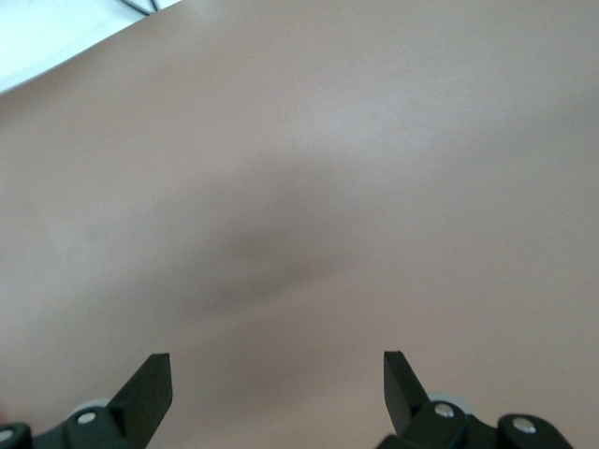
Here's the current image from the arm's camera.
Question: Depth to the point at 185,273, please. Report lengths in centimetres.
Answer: around 46.2 cm

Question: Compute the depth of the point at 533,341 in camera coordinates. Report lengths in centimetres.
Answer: around 45.4 cm

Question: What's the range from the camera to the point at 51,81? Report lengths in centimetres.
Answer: around 42.5 cm

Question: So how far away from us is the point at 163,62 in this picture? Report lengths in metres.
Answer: around 0.416 m

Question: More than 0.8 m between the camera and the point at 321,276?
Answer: no

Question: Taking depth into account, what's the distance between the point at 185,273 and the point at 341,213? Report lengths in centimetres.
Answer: around 21.1 cm

